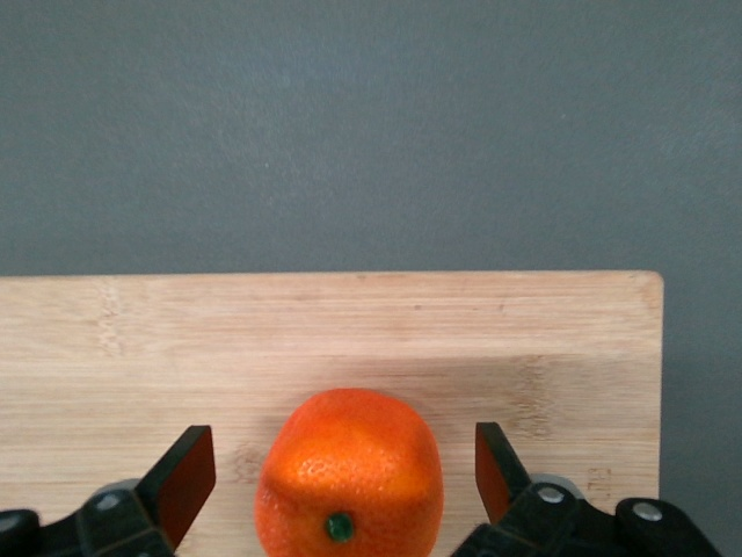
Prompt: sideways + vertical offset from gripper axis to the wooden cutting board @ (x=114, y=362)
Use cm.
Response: The gripper should go 10.5 centimeters to the left and 2.4 centimeters up.

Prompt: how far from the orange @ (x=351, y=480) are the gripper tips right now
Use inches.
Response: About 1.1 inches from the orange @ (x=351, y=480).

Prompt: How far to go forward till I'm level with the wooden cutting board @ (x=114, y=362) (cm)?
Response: 3.5 centimeters.

